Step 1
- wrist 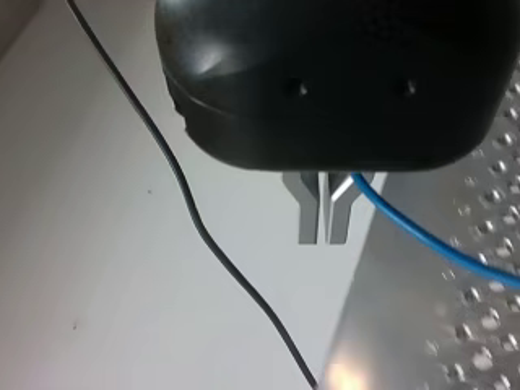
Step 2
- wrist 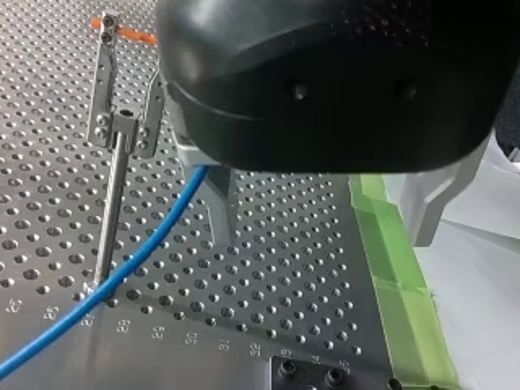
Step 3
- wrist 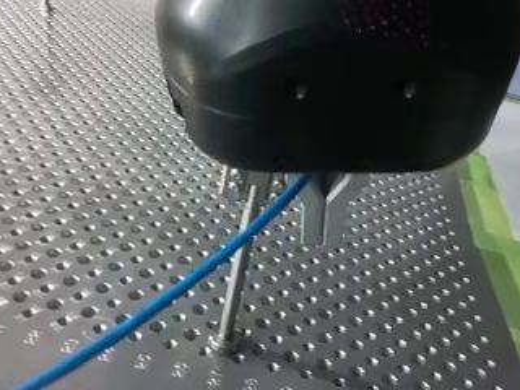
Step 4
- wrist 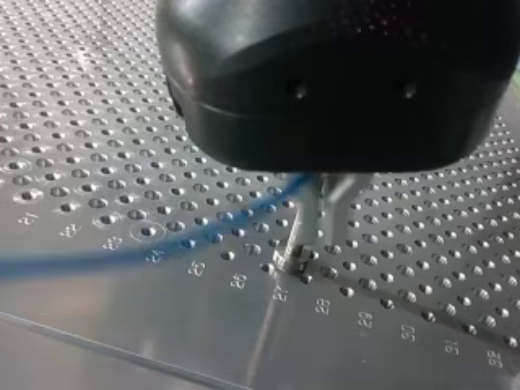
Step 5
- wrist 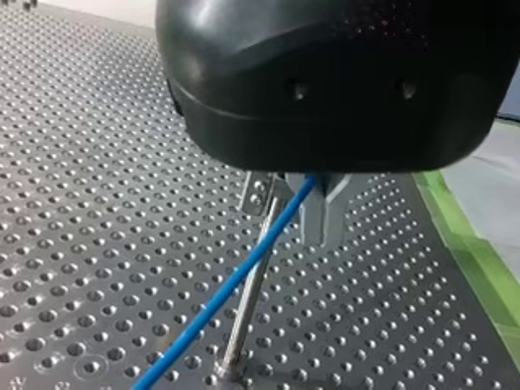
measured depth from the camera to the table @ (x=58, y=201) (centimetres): 36.2
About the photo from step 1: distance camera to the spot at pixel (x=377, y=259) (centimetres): 27.1
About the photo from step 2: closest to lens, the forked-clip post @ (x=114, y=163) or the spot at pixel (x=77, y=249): forked-clip post @ (x=114, y=163)
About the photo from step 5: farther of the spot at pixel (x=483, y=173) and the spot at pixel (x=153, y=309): spot at pixel (x=483, y=173)
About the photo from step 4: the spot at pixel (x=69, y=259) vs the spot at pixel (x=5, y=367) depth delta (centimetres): 4.8
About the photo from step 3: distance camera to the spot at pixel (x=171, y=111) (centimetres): 52.1
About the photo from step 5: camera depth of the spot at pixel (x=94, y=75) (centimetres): 58.0
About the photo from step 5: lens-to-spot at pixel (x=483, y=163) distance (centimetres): 66.5
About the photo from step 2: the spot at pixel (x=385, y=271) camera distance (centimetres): 40.2
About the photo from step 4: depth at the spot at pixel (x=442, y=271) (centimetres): 26.2
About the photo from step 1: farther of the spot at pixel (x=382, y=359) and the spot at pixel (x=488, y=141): spot at pixel (x=488, y=141)
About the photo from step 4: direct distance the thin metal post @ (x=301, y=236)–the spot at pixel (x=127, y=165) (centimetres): 11.5
